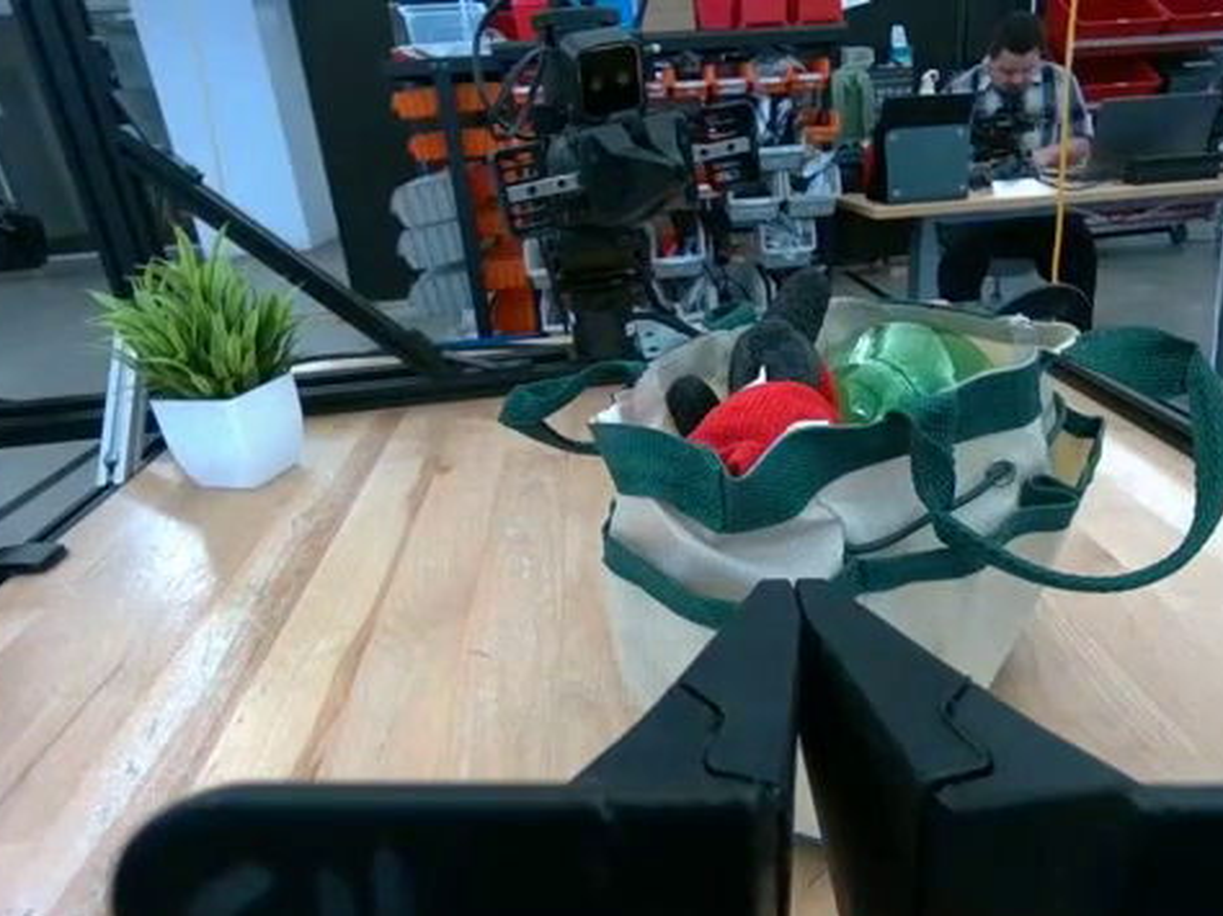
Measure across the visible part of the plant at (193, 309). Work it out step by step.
Actual size ≈ 9.8 cm
Edges: (156, 259), (253, 389)
Size in pixels = √((253 − 156)² + (389 − 259)²) = 162 px
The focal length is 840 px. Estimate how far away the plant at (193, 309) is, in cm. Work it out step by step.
Distance from the camera = focal length × actual size / size in pixels = 840 × 9.8 / 162 = 50.8 cm
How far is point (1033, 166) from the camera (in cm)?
259.6
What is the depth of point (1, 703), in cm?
37.1
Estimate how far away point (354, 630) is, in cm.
40.9
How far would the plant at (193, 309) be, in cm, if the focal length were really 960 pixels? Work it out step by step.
Distance from the camera = focal length × actual size / size in pixels = 960 × 9.8 / 162 = 58.1 cm
